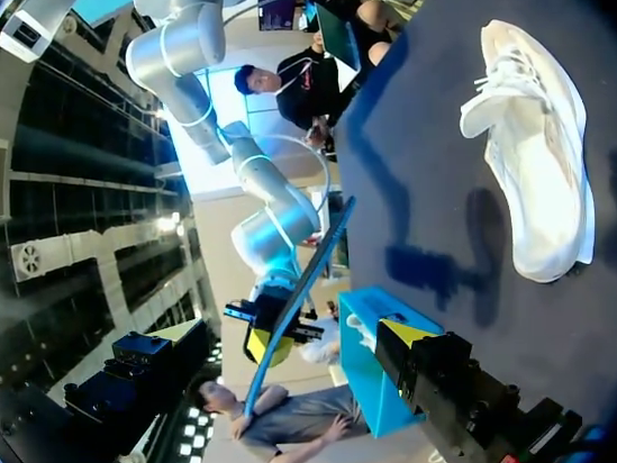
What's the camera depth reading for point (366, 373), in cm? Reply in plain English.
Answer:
Point (366, 373) lies at roughly 70 centimeters from the camera.
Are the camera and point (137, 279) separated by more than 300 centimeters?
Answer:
yes
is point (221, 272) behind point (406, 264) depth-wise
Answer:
yes
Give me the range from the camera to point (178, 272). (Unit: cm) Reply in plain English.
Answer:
Relative to the camera, point (178, 272) sits at a depth of 542 centimeters.
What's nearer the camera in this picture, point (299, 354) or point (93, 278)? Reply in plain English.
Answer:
Of point (299, 354) and point (93, 278), the shallower in depth is point (299, 354).
